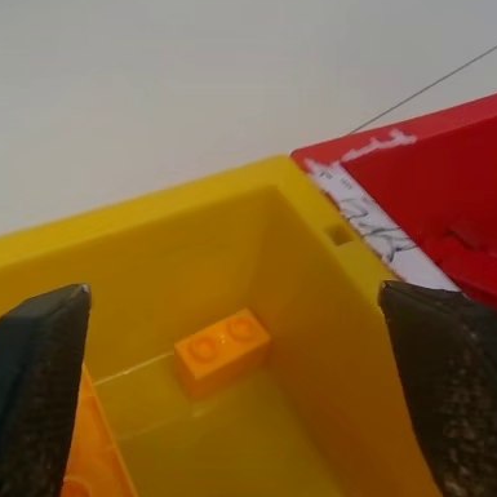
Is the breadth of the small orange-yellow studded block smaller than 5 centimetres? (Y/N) Y
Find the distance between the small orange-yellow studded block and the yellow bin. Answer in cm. 6.6 centimetres
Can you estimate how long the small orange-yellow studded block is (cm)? 3.4 centimetres
